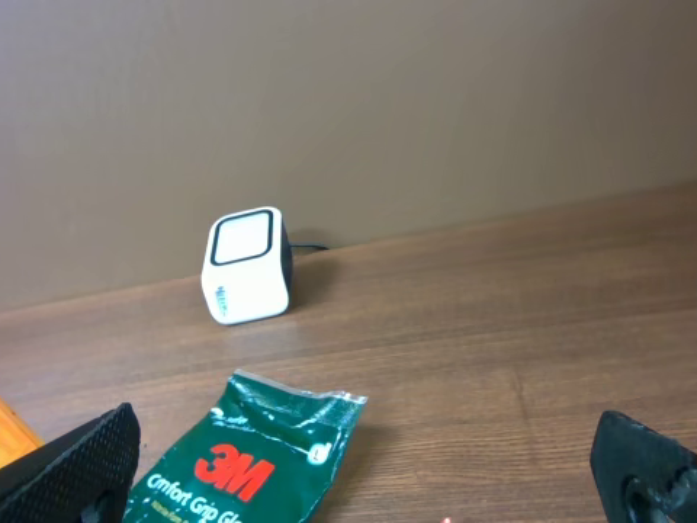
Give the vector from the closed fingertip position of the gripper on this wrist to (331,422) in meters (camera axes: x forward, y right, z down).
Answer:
(0.232, -0.015, 0.076)

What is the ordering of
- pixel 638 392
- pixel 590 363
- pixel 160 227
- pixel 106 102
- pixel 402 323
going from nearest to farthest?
pixel 638 392 → pixel 590 363 → pixel 402 323 → pixel 106 102 → pixel 160 227

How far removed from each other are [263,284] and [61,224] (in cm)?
35.1

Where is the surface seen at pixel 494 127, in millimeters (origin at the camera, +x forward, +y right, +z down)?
(558, 176, -161)

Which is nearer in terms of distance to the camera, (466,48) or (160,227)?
(466,48)

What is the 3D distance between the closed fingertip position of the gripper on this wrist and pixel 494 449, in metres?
0.242

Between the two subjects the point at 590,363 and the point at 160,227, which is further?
the point at 160,227

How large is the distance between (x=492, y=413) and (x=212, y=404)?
23.4 cm

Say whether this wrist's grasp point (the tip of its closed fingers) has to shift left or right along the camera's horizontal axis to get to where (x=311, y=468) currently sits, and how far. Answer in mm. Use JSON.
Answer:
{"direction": "left", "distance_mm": 27}

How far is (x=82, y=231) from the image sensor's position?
663 mm

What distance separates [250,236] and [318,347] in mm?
166

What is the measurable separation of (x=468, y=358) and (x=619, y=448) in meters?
0.307

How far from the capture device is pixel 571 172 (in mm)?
576

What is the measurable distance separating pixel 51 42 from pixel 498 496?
2.107 ft

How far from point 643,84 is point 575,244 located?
0.207 meters

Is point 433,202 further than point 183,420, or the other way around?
point 433,202

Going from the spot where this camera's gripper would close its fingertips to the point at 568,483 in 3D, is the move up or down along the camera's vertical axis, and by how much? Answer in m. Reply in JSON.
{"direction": "down", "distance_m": 0.094}

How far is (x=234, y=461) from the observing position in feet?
1.069

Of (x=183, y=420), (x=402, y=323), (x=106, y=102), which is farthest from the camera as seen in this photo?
(x=106, y=102)

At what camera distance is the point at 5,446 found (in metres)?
0.271

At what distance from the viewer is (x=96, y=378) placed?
0.495m

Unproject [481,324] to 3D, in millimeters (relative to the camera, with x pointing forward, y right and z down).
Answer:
(418, 120, 57)

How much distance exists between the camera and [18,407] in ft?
1.576

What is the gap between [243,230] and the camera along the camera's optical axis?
54.8 cm

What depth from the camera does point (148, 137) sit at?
59.4cm

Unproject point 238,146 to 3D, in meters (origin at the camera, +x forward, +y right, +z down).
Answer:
(0.592, -0.136, -0.144)

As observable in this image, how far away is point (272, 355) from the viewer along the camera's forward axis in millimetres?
455
